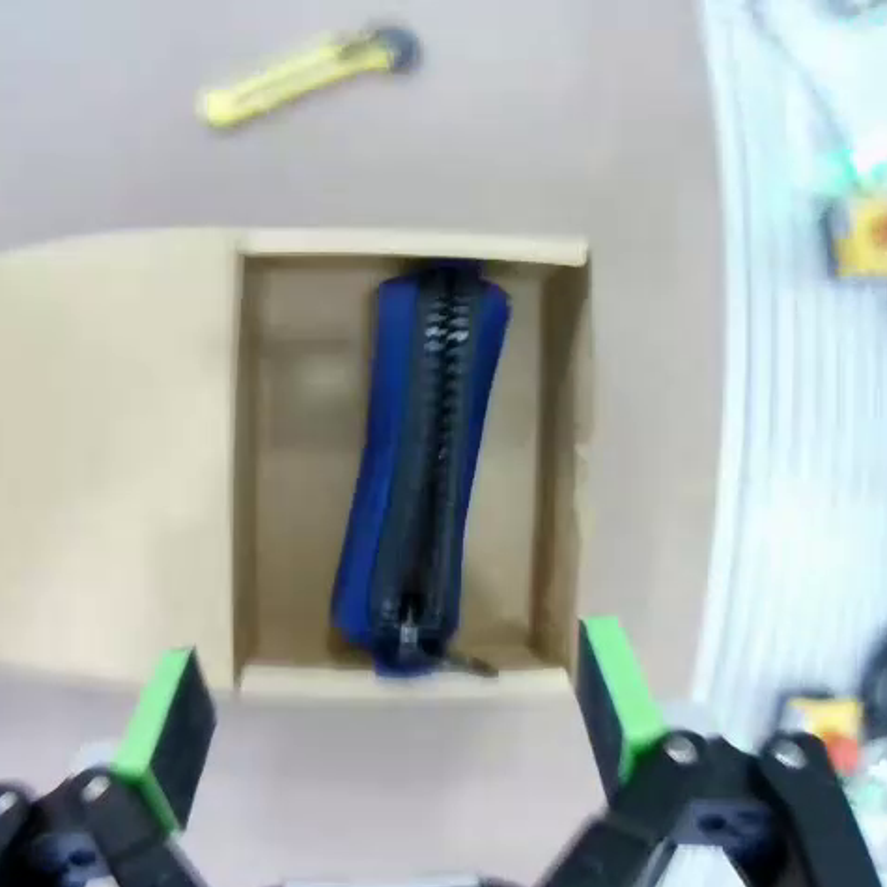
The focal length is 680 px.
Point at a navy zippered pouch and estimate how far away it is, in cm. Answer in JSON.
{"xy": [428, 469], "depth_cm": 32.2}
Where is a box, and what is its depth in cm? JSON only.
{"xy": [64, 450], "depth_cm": 32.9}
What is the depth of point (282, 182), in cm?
40.3
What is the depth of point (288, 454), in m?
0.413
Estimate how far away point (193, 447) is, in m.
0.327
